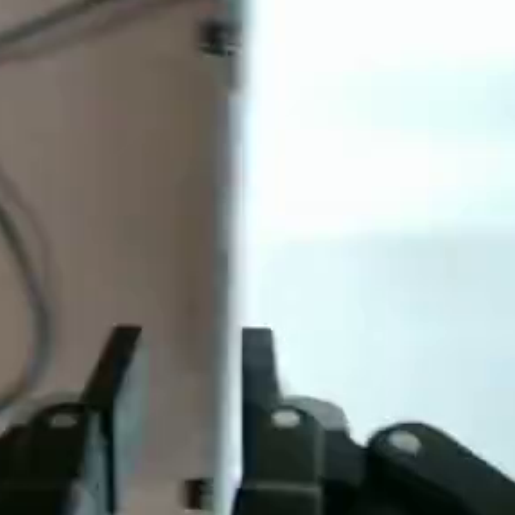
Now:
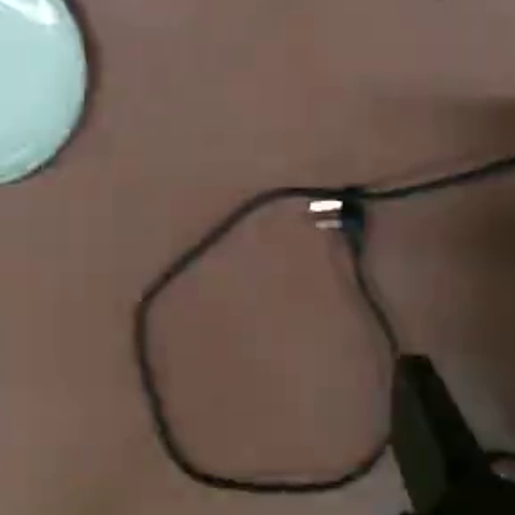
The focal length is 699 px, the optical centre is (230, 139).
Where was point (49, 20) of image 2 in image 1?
out of view
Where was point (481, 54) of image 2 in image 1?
out of view
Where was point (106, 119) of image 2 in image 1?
out of view
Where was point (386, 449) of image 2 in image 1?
[45, 361]
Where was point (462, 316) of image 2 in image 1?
[103, 197]
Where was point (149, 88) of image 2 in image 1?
out of view
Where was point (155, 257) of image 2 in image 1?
out of view
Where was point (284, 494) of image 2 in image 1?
out of view
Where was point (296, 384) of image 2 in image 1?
out of view
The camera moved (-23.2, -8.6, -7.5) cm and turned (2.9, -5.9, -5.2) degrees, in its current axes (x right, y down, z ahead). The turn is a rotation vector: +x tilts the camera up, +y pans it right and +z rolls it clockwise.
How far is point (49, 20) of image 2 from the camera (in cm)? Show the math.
In image 1: out of view, so can't triangulate
Depth ≈ 52.7 cm
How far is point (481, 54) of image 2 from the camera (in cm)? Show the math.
In image 1: out of view, so can't triangulate
Depth ≈ 53.0 cm
